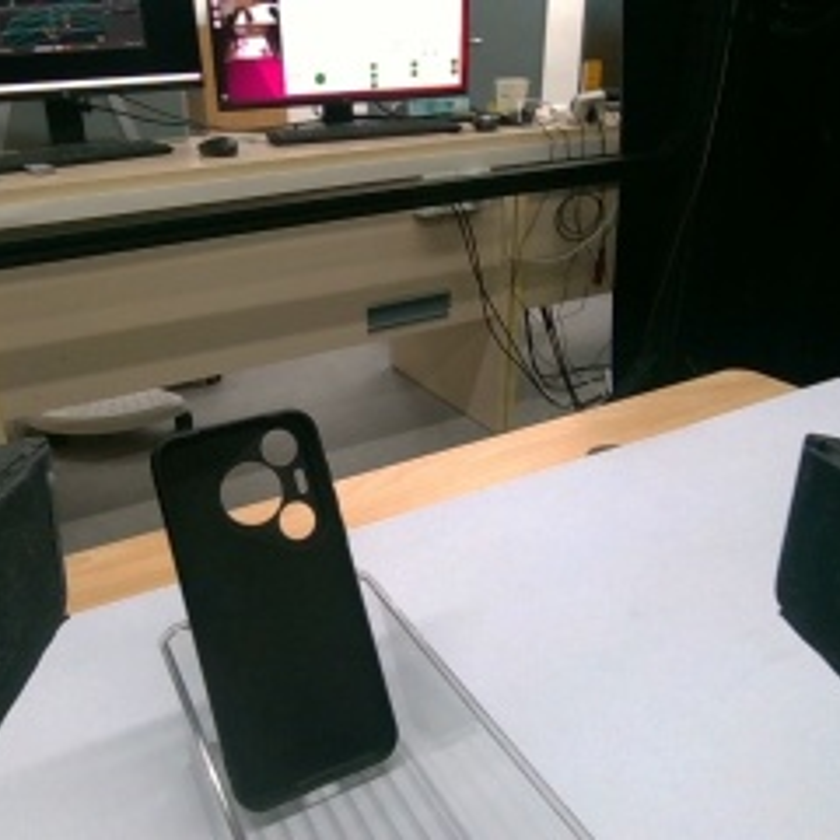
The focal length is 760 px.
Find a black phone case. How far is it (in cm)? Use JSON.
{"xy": [271, 589], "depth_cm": 34.1}
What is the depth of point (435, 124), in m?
1.700
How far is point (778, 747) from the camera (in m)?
0.346
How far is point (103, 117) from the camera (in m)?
1.996
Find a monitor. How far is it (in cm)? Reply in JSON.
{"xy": [334, 54], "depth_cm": 174.2}
